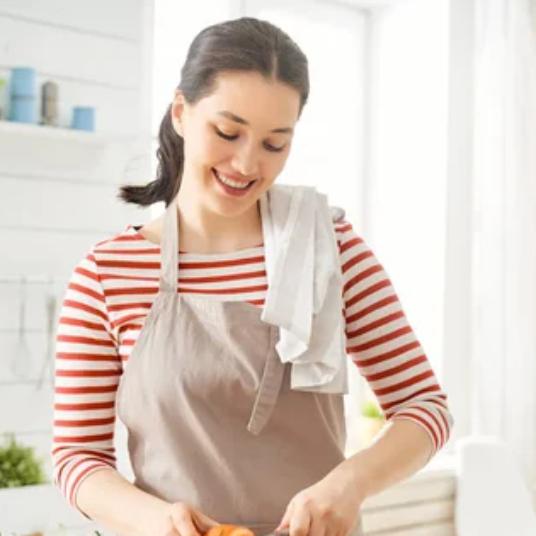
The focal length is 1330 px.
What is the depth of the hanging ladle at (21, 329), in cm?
400.4
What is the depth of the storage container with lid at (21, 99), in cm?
388.5
